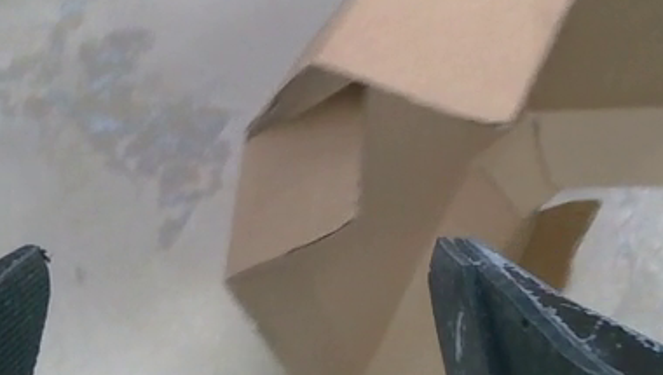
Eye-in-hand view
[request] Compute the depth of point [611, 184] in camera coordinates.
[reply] The camera is 22.0 in from point [611, 184].
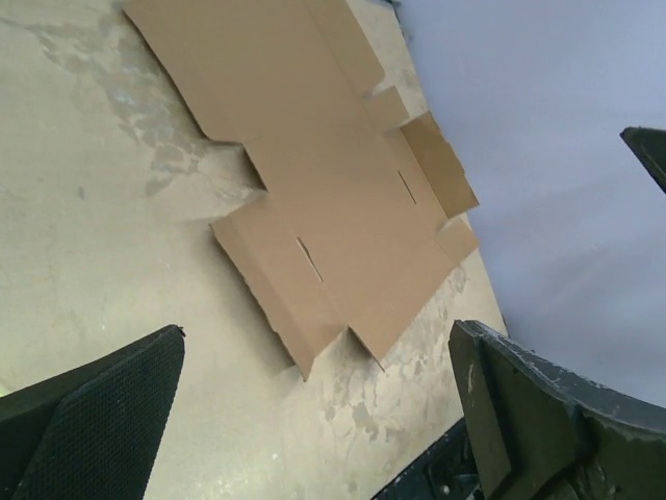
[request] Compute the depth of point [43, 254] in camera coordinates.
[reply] The camera is 13.5 in from point [43, 254].
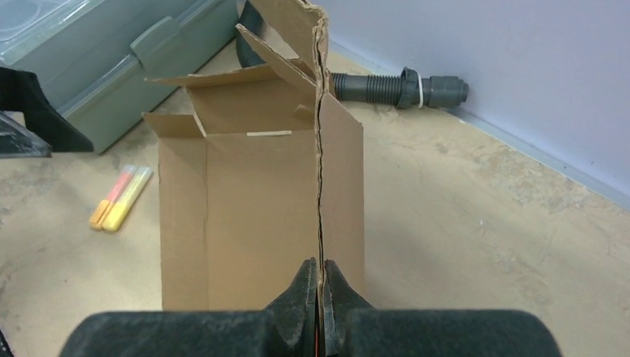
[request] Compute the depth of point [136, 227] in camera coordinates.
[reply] The camera is 22.2 in from point [136, 227].
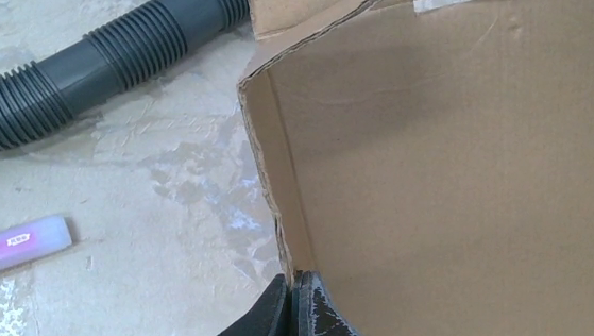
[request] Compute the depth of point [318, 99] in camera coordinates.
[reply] The camera is 6.8 in from point [318, 99].
